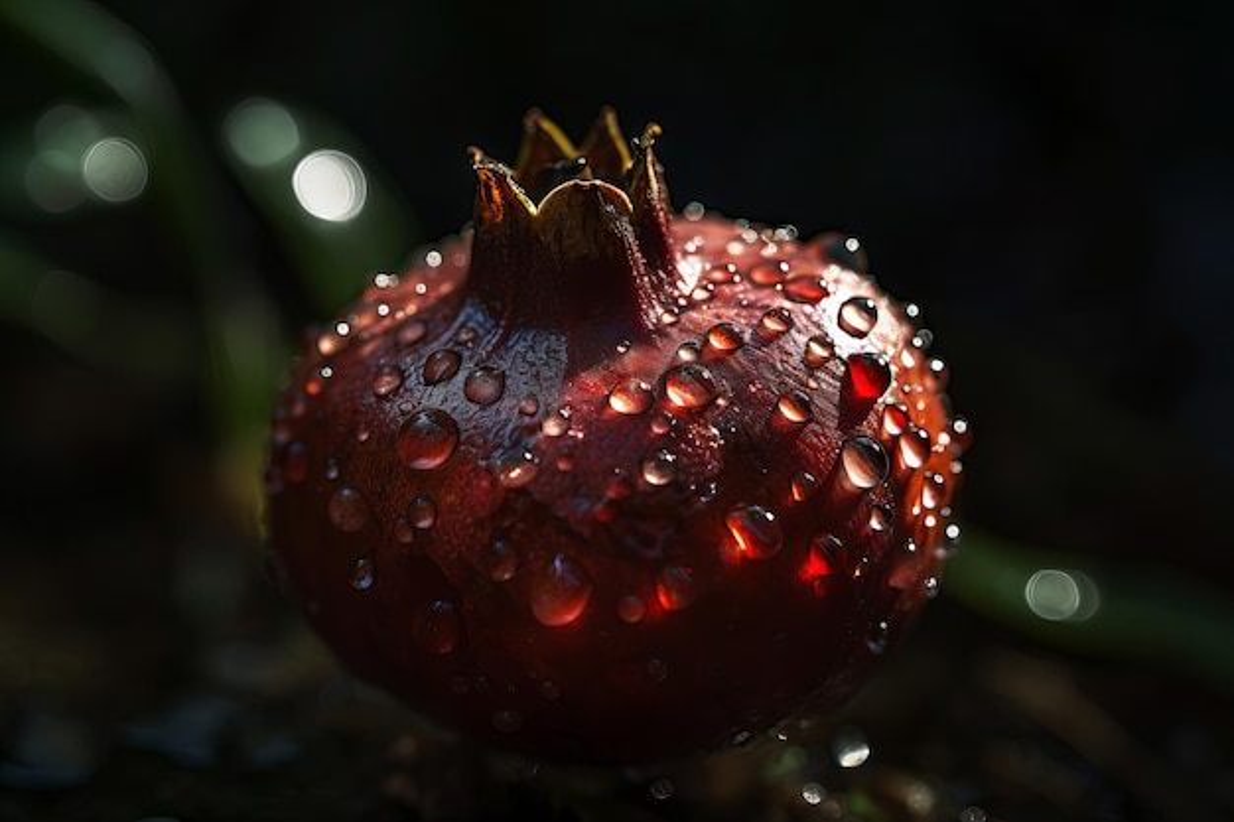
Query: What's the distance from my viewpoint to the red fruit?
Result: 267 millimetres.
Query: Straight-line distance, the red fruit at (x=612, y=466) to point (x=355, y=353)?
Result: 46 millimetres.
Query: Find the depth of point (x=497, y=243).
Result: 286 millimetres.
Query: Work out how far point (x=355, y=353) is from the camera's viewpoint.
Result: 295 millimetres.
Query: Point (x=688, y=334) is how far from the camera?
Result: 280 millimetres.
